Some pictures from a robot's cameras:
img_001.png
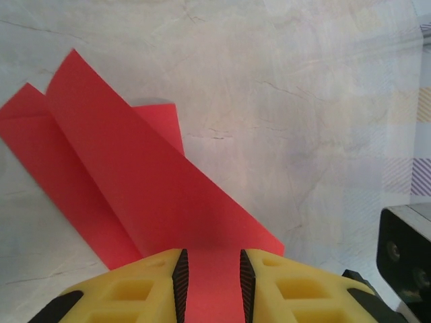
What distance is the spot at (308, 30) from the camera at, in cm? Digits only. 22.4
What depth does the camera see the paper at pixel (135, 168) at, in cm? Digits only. 11.2
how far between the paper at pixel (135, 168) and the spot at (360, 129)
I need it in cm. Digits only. 30.6
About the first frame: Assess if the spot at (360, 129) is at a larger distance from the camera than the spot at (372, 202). No
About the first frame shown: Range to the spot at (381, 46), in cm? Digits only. 37.5
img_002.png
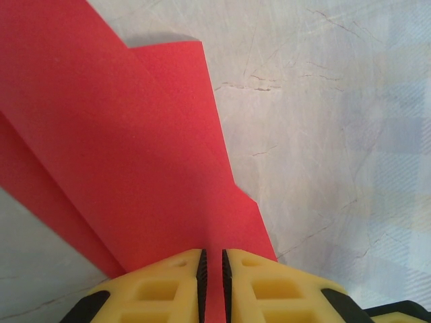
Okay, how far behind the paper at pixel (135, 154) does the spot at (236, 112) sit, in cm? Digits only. 2.5
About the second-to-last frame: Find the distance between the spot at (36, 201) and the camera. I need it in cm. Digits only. 9.4
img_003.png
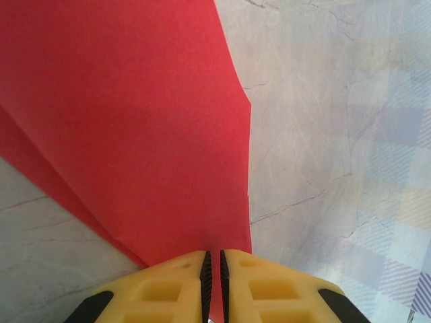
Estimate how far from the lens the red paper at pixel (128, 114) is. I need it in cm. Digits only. 6.3
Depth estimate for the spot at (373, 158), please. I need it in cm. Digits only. 19.3
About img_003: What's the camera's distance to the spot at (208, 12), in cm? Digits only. 7.3
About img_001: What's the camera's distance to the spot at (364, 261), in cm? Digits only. 36.2
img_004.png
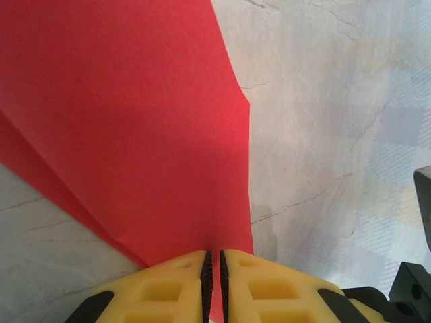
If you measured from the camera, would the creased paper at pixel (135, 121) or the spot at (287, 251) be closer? creased paper at pixel (135, 121)
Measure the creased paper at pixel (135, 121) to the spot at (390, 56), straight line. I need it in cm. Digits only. 18.7
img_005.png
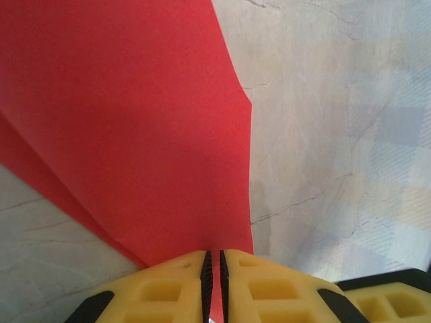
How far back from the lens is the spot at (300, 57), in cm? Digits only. 10.7
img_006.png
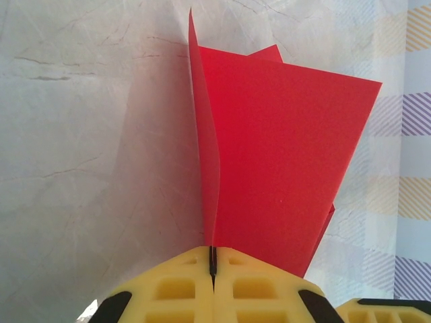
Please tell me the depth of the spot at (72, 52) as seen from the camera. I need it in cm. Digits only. 7.9
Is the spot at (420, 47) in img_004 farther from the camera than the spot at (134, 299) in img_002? Yes
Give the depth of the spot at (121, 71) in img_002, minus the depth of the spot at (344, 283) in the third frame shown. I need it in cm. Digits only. -13.6
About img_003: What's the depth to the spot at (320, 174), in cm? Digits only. 14.1
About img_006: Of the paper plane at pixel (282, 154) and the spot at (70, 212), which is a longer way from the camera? paper plane at pixel (282, 154)
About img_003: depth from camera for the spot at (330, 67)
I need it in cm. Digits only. 12.6
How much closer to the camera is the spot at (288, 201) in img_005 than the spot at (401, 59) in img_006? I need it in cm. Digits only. 34.7
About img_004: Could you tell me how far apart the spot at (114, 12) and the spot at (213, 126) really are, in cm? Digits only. 3.9
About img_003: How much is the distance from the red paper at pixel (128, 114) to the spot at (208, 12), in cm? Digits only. 3.7
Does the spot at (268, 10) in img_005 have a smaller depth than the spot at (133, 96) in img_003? No
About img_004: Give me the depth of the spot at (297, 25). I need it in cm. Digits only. 10.2
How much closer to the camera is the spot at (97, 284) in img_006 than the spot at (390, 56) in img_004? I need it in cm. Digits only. 8.7
